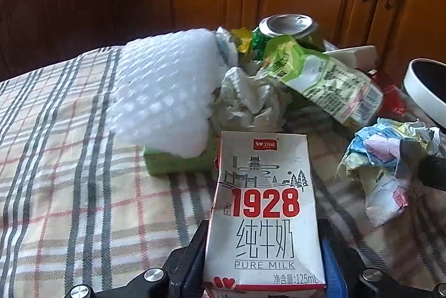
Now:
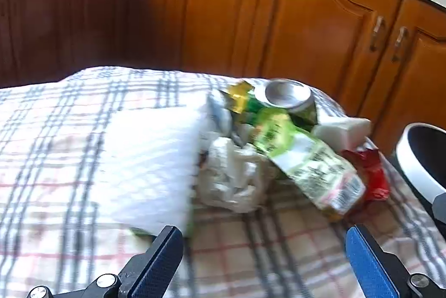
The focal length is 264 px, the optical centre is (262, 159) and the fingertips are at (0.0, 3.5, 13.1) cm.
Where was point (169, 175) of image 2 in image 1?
[186, 94]
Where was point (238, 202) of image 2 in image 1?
[258, 124]
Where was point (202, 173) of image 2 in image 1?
[218, 105]
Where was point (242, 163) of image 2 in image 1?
[256, 90]
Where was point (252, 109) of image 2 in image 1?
[257, 46]
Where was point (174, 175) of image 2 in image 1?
[191, 93]
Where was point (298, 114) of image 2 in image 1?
[305, 40]
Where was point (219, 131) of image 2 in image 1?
[229, 66]
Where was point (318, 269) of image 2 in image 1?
[348, 188]
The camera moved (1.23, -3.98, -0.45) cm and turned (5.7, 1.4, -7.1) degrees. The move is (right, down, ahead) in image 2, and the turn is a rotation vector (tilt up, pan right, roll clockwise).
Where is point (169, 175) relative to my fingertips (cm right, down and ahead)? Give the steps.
Same point in image 1: (186, 94)
Lens distortion: too large to triangulate
Depth by eye ≈ 13.4 cm
Right of the camera ≈ -4.9 cm
Down from the camera ≈ 0.9 cm
Offset = (right, down, depth) − fingertips = (-4.9, 0.9, 13.4) − (0.0, 3.5, 13.1) = (-4.9, -2.6, 0.3) cm
Between the fingers? no
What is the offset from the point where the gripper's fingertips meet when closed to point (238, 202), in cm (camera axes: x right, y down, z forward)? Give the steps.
Same point in image 1: (258, 124)
Lens distortion: small
With the camera's turn undone = (258, 124) rotated by (-5.7, -1.4, 7.1) degrees = (254, 150)
Disparity in y = 150 − 202 = -52 px
Pixels from centre = 150 − 159 = -9 px
Depth = (focal length × move down − pixels from centre × move ahead) ÷ disparity = (264 × (-3.98) − (-9) × (-0.45)) ÷ (-52) = (-1050.72 − 4.05) ÷ (-52) = -1054.77 ÷ (-52) = 20.3 cm
Right of the camera = (x − centre x) × depth ÷ focal length = (238 − 262) × 20.3 ÷ 264 = -1.8 cm
Down from the camera = (y − centre y) × depth ÷ focal length = (202 − 159) × 20.3 ÷ 264 = 3.3 cm
Offset = (right, down, depth) − fingertips = (-1.8, 3.3, 20.3) − (0.0, 3.5, 13.1) = (-1.8, -0.2, 7.2) cm
Between the fingers? no
